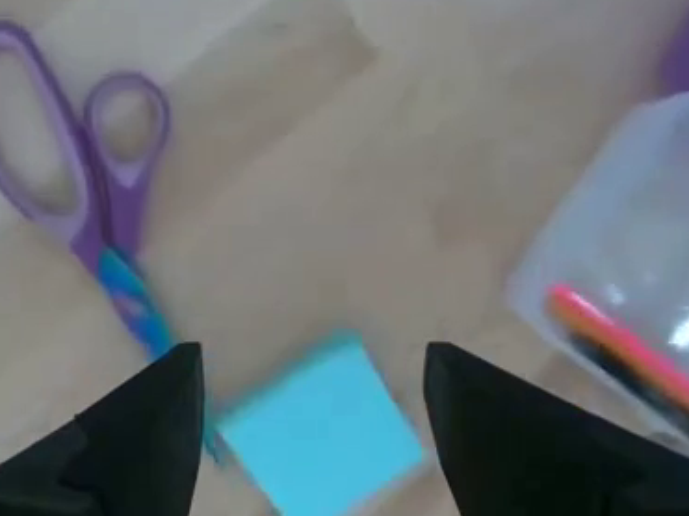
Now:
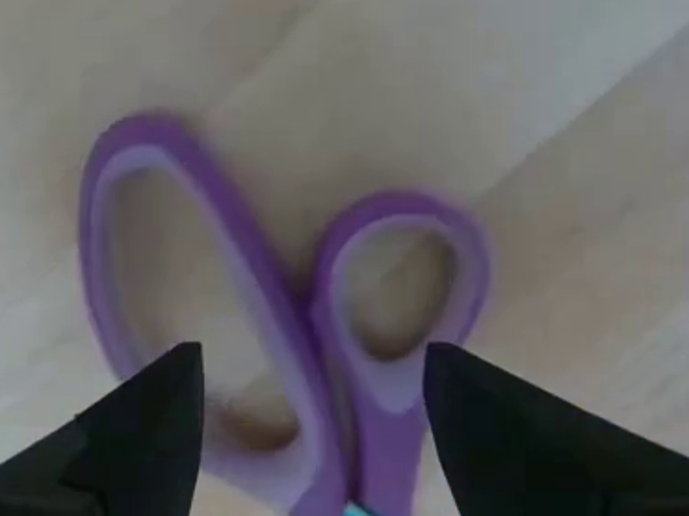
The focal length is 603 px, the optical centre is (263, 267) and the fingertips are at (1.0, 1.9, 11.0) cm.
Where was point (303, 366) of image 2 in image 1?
[81, 163]
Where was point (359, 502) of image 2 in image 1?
[111, 245]
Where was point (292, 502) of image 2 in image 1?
[70, 237]
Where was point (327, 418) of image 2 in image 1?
[92, 190]
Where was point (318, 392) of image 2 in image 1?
[88, 176]
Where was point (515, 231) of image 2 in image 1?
[187, 101]
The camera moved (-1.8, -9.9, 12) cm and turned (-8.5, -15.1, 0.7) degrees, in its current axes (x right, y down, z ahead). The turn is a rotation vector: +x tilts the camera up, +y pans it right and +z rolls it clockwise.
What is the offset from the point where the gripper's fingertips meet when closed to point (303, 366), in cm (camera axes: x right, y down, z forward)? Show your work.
Match in image 1: (81, 163)
Lens distortion: small
With the camera's turn undone = (81, 163) rotated by (8.5, 15.1, -0.7) degrees = (240, 75)
Shift in y = 75 - 366 = -291 px
Pixels from centre = 75 - 267 = -192 px
Depth = (focal length * move down - pixels from centre * move ahead) / shift = (603 * (-9.9) - (-192) * 12) / (-291) = (-5969.7 - (-2304)) / (-291) = -3665.7 / (-291) = 12.6 cm
Right of the camera = (x - centre x) * depth / focal length = (303 - 263) * 12.6 / 603 = 0.8 cm
Down from the camera = (y - centre y) * depth / focal length = (366 - 267) * 12.6 / 603 = 2.1 cm
From the fingertips = (right, down, depth) - fingertips = (0.8, 2.1, 12.6) - (1.0, 1.9, 11.0) = (-0.2, 0.2, 1.6) cm
If I closed now, would that point be between the fingertips? maybe
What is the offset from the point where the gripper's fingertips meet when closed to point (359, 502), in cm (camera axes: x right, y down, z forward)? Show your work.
Match in image 1: (111, 245)
Lens distortion: small
With the camera's turn undone = (111, 245) rotated by (8.5, 15.1, -0.7) degrees = (271, 157)
Shift in y = 157 - 502 = -345 px
Pixels from centre = 157 - 267 = -110 px
Depth = (focal length * move down - pixels from centre * move ahead) / shift = (603 * (-9.9) - (-110) * 12) / (-345) = (-5969.7 - (-1320)) / (-345) = -4649.7 / (-345) = 13.5 cm
Right of the camera = (x - centre x) * depth / focal length = (359 - 263) * 13.5 / 603 = 2.1 cm
Down from the camera = (y - centre y) * depth / focal length = (502 - 267) * 13.5 / 603 = 5.3 cm
From the fingertips = (right, down, depth) - fingertips = (2.1, 5.3, 13.5) - (1.0, 1.9, 11.0) = (1.1, 3.4, 2.5) cm
If I closed now, would that point be between the fingertips? no
